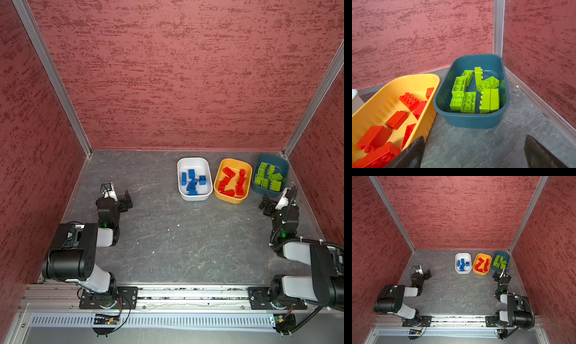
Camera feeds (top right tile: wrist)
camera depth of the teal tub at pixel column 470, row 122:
19.7 cm
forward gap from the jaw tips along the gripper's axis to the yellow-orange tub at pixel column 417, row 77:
23.0 cm
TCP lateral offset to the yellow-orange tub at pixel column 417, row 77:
16.7 cm to the left
